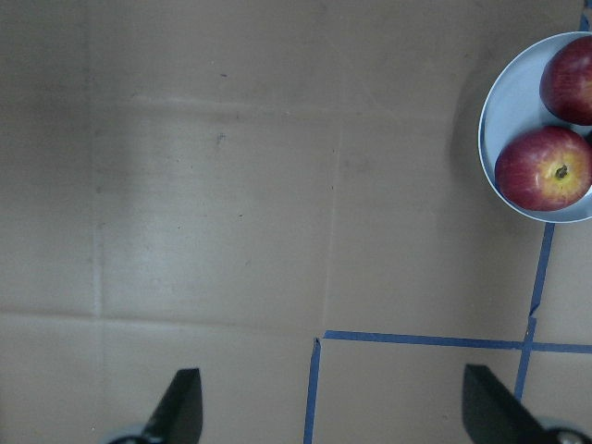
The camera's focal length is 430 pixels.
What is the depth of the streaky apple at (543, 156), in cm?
39.4
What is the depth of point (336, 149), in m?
0.440
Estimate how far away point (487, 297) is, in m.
0.472
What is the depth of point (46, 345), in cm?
47.9
